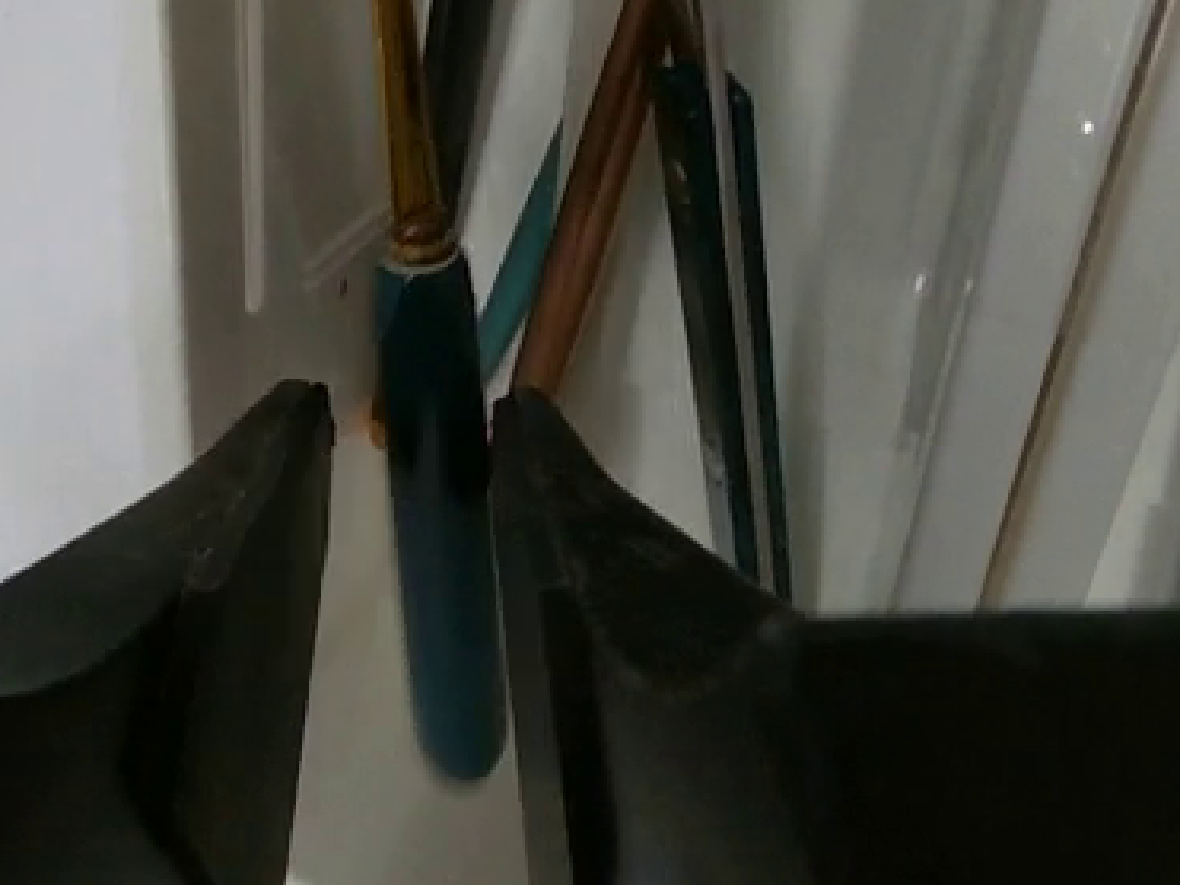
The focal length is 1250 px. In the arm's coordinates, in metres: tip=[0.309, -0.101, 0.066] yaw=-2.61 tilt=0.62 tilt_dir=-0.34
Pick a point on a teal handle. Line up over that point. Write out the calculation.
Teal handle: at (453, 530)
Going straight down, the gripper lands at: (526, 272)
Gap right in the picture: about 0.012 m (as if seen from straight overhead; perspective puts the point's pixel left of the landing spot)
Gap up in the picture: about -0.007 m
Picture right, in the arm's axes = (cos(yaw), sin(yaw)) = (cos(-2.61), sin(-2.61)) = (-0.862, -0.507)
Picture up, in the arm's axes = (-sin(yaw), cos(yaw)) = (0.507, -0.862)
Move = gap right * picture right + gap up * picture up = 0.012 * (-0.862, -0.507) + (-0.007) * (0.507, -0.862) = (-0.014, 0.000) m
Target = tip + move = (0.309, -0.101) + (-0.014, 0.000) = (0.295, -0.101) m
Distance to move = sqrt((-0.014)^2 + 0.000^2) = 0.014 m
Lined up before moving (within 0.02 m)? 0.014 < 0.02, so yes
